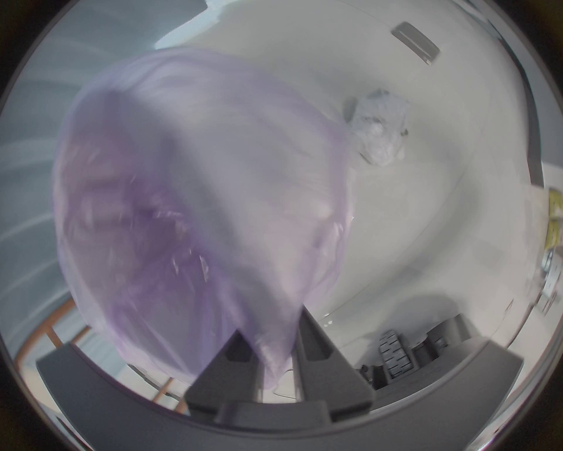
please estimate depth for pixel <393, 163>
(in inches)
9.2

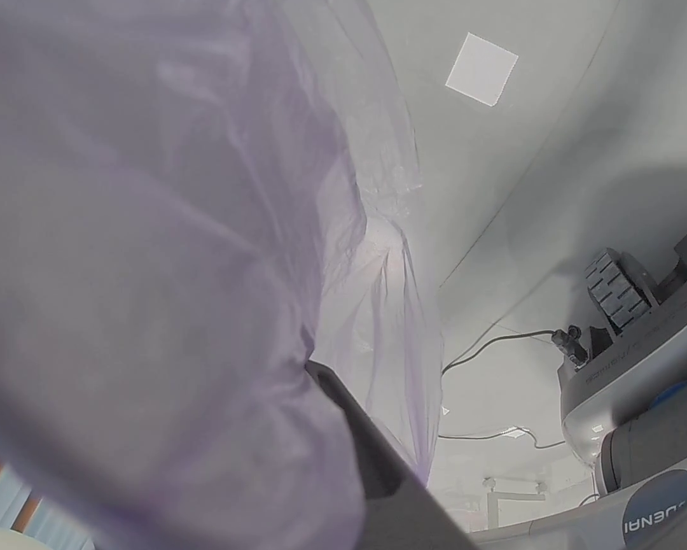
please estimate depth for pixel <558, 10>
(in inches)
10.5

